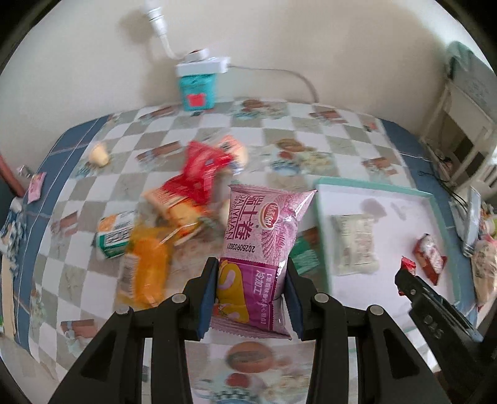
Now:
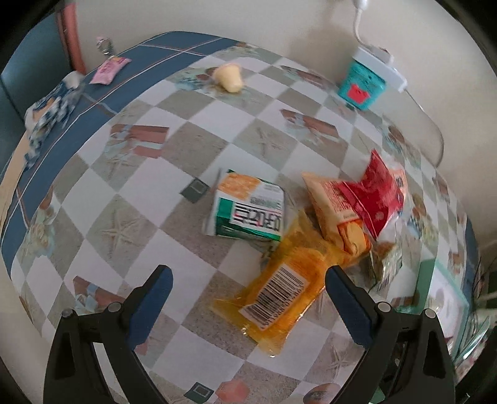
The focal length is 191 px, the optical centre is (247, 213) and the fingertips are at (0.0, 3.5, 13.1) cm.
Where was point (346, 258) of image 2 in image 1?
[180, 229]
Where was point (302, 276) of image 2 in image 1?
[136, 255]
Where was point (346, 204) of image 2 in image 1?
[173, 194]
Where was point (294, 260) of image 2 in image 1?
[131, 248]
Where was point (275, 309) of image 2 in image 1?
[130, 281]
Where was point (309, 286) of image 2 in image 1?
[143, 259]
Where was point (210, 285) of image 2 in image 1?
[117, 288]
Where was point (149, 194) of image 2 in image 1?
[78, 254]
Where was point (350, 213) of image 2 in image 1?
[176, 198]
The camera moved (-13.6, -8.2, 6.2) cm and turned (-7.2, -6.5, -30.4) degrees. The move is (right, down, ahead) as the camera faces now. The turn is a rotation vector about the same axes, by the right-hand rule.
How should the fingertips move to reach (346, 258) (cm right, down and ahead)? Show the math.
Same point in image 1: (180, 229)
Lens distortion: too large to triangulate
Depth ≈ 15.4 cm
Right of the camera ≈ 9.0 cm
Down from the camera ≈ 4.1 cm
From the fingertips = (right, down, depth) − fingertips = (9.0, 4.1, 15.4) − (0.0, 3.5, 13.1) = (9.0, 0.6, 2.3) cm
Is that point where the fingertips would close? no
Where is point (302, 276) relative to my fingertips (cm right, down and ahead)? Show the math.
Same point in image 1: (136, 255)
Lens distortion: too large to triangulate
Depth ≈ 12.7 cm
Right of the camera ≈ 3.9 cm
Down from the camera ≈ 4.5 cm
From the fingertips = (right, down, depth) − fingertips = (3.9, 4.5, 12.7) − (0.0, 3.5, 13.1) = (3.9, 1.0, -0.4) cm
Is that point where the fingertips would close? maybe
